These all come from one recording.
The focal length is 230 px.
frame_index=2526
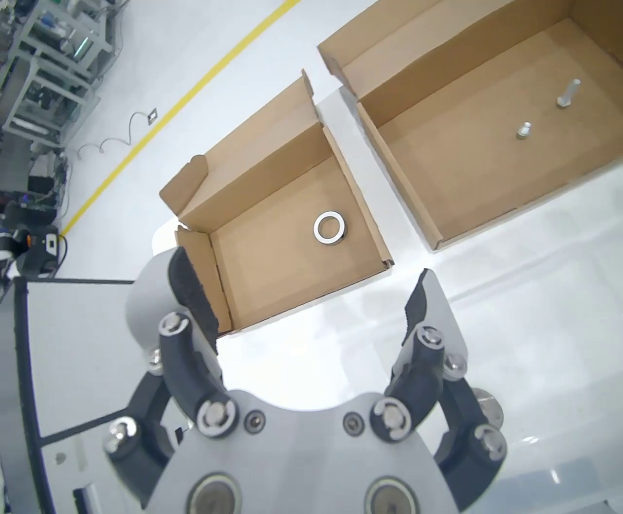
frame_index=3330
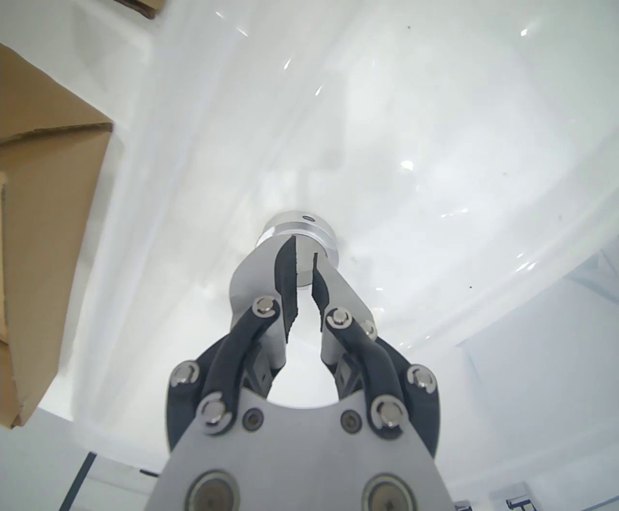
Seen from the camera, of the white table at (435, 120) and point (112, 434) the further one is point (112, 434).
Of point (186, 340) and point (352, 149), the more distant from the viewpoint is point (186, 340).
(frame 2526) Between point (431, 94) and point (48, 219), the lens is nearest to point (431, 94).
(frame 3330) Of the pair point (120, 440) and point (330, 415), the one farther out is point (120, 440).
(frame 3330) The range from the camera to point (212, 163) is 12.1 centimetres.
